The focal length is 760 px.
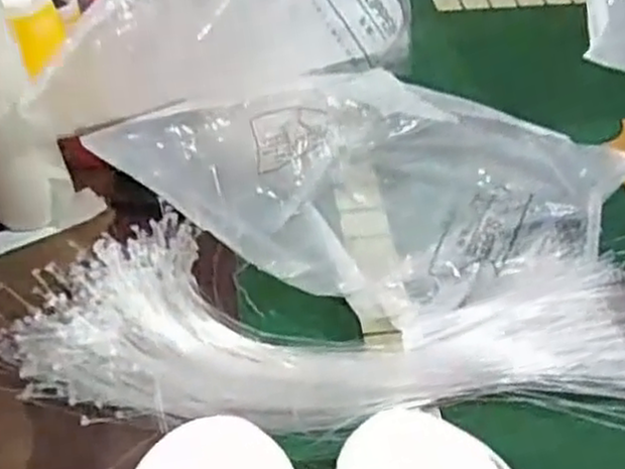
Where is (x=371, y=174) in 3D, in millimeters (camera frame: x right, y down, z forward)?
(49, -50, 637)

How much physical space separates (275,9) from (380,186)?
0.532ft

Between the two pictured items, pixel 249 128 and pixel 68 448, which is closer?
pixel 68 448

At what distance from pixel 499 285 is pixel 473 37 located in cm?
37.2

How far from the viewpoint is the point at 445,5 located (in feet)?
2.688

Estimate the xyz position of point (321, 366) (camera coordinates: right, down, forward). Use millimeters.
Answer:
(5, 85, 485)

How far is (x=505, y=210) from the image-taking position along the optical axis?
56.8 centimetres

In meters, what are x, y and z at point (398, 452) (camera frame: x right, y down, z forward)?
(0.043, 0.110, 0.379)

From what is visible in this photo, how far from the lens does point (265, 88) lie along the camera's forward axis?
598mm

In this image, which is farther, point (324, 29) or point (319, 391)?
point (324, 29)

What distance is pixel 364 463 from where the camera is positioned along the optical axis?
37.5cm

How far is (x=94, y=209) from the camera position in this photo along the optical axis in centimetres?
61.7

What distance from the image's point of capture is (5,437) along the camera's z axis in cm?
46.6

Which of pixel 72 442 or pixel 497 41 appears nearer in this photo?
pixel 72 442

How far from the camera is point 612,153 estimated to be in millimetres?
642

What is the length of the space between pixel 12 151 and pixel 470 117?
0.374 metres

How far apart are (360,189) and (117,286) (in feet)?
0.713

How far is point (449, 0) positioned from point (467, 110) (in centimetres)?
20.1

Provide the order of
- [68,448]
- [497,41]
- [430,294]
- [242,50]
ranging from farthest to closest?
[497,41], [242,50], [430,294], [68,448]

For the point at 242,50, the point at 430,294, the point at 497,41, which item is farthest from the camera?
the point at 497,41

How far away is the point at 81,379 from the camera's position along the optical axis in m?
0.477

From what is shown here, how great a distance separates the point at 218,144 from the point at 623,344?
0.322m

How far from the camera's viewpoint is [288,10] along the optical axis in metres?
0.584
